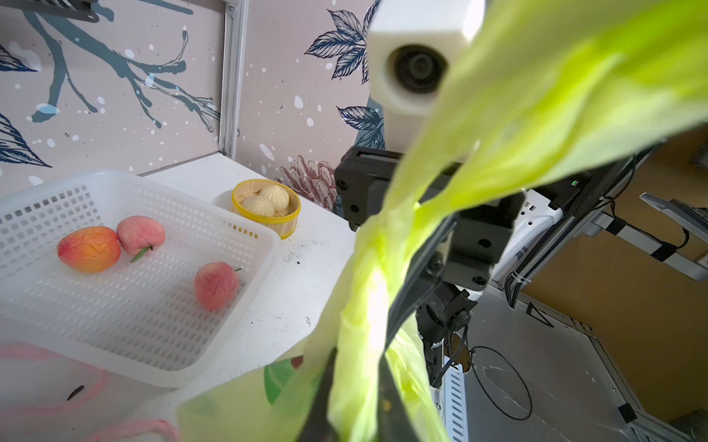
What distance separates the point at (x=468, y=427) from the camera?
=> 413 millimetres
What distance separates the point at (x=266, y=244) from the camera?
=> 457 millimetres
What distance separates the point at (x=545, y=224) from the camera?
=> 385 millimetres
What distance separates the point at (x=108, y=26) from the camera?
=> 493 millimetres
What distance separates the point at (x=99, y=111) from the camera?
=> 533 millimetres
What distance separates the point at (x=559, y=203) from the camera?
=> 376 millimetres
